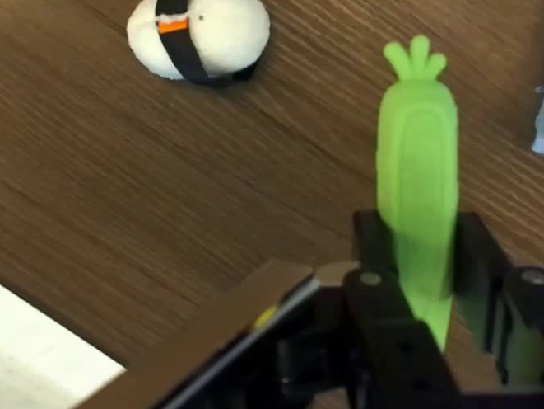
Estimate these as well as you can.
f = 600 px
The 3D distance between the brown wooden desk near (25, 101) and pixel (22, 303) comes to 107 mm.
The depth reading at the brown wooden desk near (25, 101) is 291 mm.
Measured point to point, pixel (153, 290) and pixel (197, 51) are 127 mm apart.
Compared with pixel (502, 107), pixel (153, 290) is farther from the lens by 64 mm.
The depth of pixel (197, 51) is 239 mm.
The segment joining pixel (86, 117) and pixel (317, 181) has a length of 111 mm.
